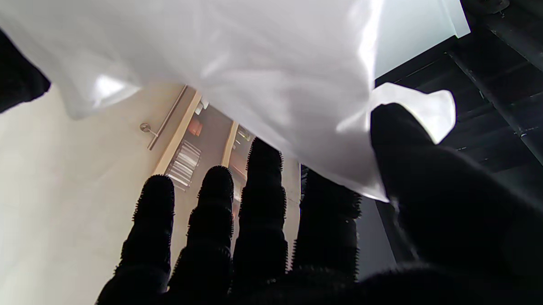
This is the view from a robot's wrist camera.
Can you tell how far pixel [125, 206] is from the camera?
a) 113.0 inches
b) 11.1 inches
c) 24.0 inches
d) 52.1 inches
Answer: c
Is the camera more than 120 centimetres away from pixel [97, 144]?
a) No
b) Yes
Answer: a
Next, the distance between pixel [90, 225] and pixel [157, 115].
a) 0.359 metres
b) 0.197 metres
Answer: a
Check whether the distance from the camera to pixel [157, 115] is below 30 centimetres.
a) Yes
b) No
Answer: b
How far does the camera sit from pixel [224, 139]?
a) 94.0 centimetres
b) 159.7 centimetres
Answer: a
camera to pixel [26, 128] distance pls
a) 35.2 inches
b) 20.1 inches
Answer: b
